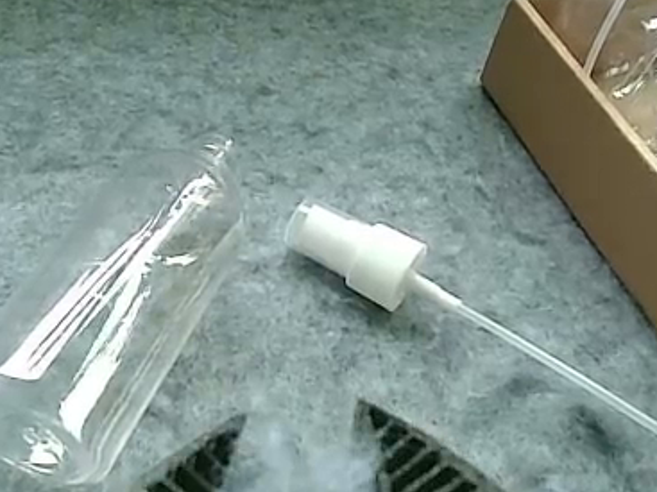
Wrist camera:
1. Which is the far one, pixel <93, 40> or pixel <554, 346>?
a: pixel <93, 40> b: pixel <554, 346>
a
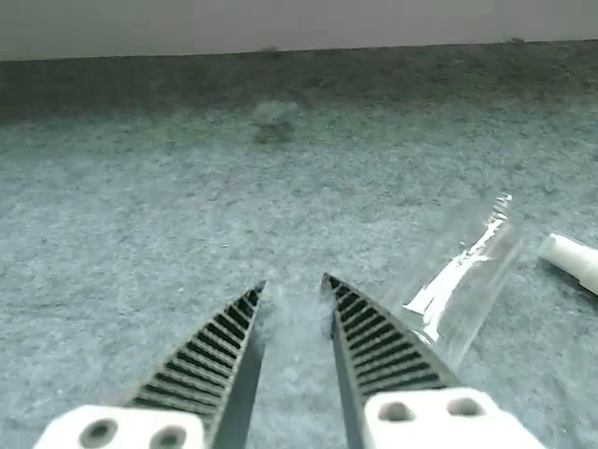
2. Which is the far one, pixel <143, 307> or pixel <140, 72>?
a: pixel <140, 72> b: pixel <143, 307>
a
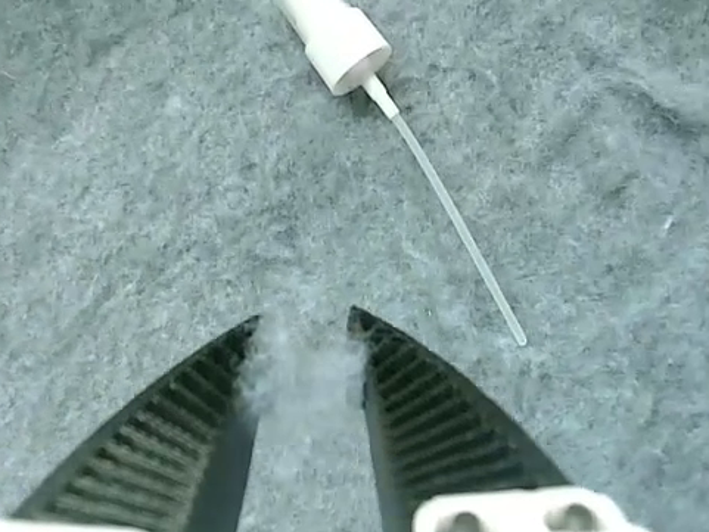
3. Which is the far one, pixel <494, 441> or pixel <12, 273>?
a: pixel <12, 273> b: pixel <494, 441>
a
